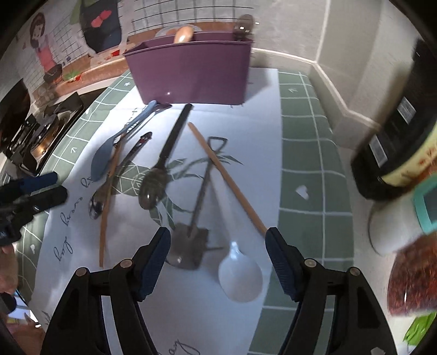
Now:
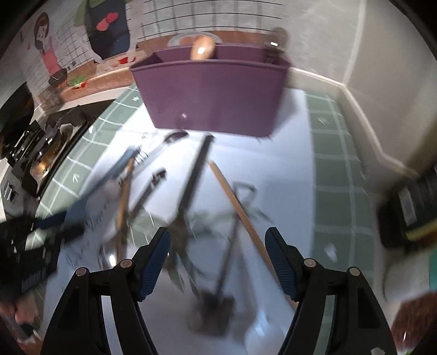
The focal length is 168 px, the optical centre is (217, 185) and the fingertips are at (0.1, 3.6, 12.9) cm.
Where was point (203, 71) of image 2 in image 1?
[183, 51]
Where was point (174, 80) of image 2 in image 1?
[160, 61]
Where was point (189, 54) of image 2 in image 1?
[173, 41]
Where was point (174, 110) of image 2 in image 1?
[161, 87]
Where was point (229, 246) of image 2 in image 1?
[202, 185]
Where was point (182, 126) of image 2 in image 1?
[167, 101]
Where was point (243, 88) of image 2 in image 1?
[215, 62]
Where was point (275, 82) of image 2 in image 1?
[242, 55]
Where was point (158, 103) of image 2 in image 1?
[147, 81]
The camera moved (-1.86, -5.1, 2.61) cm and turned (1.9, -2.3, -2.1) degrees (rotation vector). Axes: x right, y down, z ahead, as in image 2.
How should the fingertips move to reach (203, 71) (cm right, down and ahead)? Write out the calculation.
Match in image 1: (183, 51)
Lens distortion: too large to triangulate
Depth: about 14.2 cm
Right of the camera: about -1.5 cm
Down from the camera: about -11.6 cm
Offset = (right, down, depth) - fingertips = (-1.5, -11.6, 14.2) - (0.1, 3.6, 12.9) = (-1.6, -15.2, 1.3) cm
Is that point where the fingertips would close? no
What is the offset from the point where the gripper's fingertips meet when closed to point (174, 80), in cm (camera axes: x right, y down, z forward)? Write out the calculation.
Match in image 1: (160, 61)
Lens distortion: too large to triangulate
Depth: about 15.6 cm
Right of the camera: about -4.8 cm
Down from the camera: about -11.7 cm
Offset = (right, down, depth) - fingertips = (-4.8, -11.7, 15.6) - (0.1, 3.6, 12.9) = (-4.9, -15.3, 2.7) cm
Is that point where the fingertips would close? no
